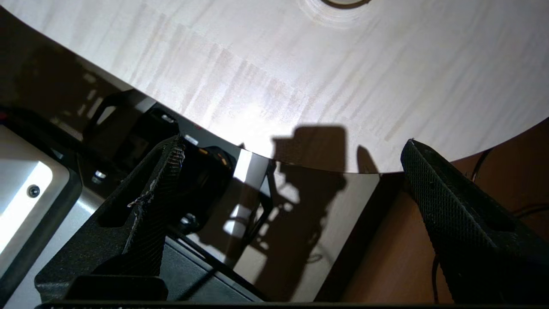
Q: what is distance of the table located at (300, 64) to the camera
A: The camera's distance to the table located at (300, 64) comes out to 26.0 centimetres.
Q: What distance separates the point at (280, 74) from the camera?
A: From the viewpoint of this photo, the point at (280, 74) is 26.2 centimetres away.
Q: Camera distance of the point at (321, 156)?
A: The distance from the camera to the point at (321, 156) is 26.2 centimetres.
Q: What's the z-distance of the point at (183, 95) from the camera?
A: The camera sees the point at (183, 95) at a depth of 27.0 centimetres.
Q: From where this photo was taken, how far away is the point at (370, 108)?
A: The point at (370, 108) appears at a camera distance of 25.4 centimetres.
Q: Depth reading at the point at (432, 14)?
A: From where the picture was taken, the point at (432, 14) is about 24.9 centimetres away.
